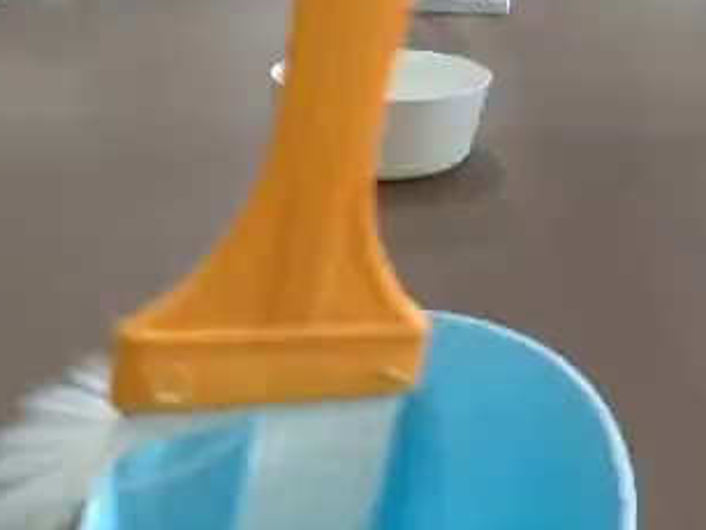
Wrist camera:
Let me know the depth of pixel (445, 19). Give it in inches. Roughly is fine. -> About 36 in.
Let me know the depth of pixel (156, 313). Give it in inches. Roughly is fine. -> About 4 in.
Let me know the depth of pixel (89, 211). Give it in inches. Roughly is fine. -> About 17 in.
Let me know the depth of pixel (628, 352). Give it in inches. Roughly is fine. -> About 12 in.
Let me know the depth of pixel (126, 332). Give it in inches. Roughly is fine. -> About 4 in.
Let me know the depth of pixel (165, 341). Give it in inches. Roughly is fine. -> About 4 in.
